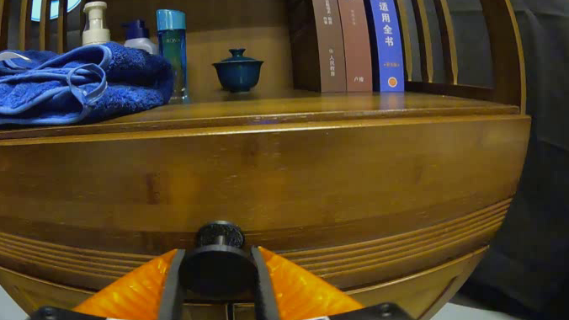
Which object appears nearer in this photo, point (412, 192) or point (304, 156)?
point (304, 156)

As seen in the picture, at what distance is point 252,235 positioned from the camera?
0.506 feet

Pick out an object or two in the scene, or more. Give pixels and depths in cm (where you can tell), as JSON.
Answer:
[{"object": "round dark knob", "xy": [218, 260], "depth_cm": 11.7}, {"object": "pump bottle", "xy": [96, 24], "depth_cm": 27.4}, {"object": "folded blue towel", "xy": [61, 83]}, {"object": "small lidded teacup", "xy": [238, 69], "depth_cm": 34.7}, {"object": "blue-capped bottle", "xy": [172, 54]}]

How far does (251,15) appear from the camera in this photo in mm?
425

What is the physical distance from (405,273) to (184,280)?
6.31 inches

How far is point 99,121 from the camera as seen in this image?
0.472 feet

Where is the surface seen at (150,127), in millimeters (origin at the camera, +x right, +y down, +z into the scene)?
(-72, -20, 135)

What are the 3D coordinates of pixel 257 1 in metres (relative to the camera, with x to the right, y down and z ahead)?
(-0.033, -0.325, 0.418)

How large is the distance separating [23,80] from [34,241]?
141mm

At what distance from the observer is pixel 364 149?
0.15 m

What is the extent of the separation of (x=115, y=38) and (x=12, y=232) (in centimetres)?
43.1

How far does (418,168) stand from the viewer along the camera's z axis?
16.1 cm

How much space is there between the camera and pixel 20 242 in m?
0.13

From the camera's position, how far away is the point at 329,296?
0.316ft

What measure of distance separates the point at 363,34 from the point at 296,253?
1.011ft

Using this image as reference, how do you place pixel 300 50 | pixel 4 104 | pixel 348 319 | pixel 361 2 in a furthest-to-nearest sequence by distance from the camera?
pixel 300 50, pixel 361 2, pixel 4 104, pixel 348 319

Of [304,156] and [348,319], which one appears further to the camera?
[304,156]

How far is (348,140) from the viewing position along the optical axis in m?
0.15
